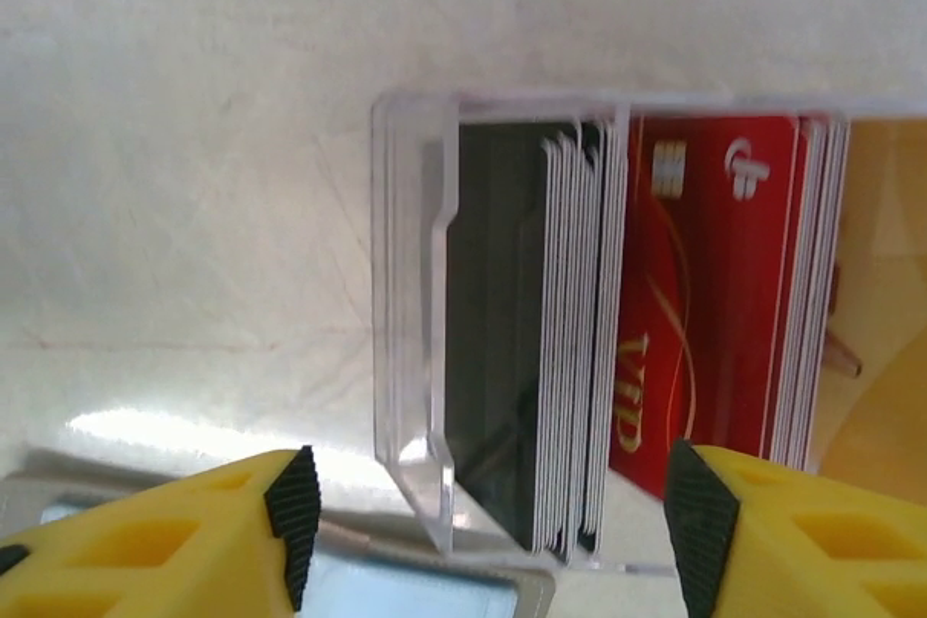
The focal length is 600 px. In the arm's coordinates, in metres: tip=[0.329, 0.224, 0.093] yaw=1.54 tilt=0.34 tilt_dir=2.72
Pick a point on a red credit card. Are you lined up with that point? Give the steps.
Red credit card: at (712, 204)
Going straight down, the gripper lands at: (467, 390)
Error right in the image ≈ 0.048 m
Error up in the image ≈ 0.039 m
Image right, in the arm's axes = (cos(yaw), sin(yaw)) = (cos(1.54), sin(1.54)) = (0.031, 1.000)
Image up, in the arm's axes = (-sin(yaw), cos(yaw)) = (-1.000, 0.031)
Move = error right · image right + error up · image up = 0.048 · (0.031, 1.000) + 0.039 · (-1.000, 0.031) = (-0.038, 0.049) m
Target = tip + move = (0.329, 0.224) + (-0.038, 0.049) = (0.291, 0.273) m
Length of the move = √((-0.038)² + 0.049²) = 0.062 m
Lined up (within 0.02 m)? 0.062 ≥ 0.02, so no
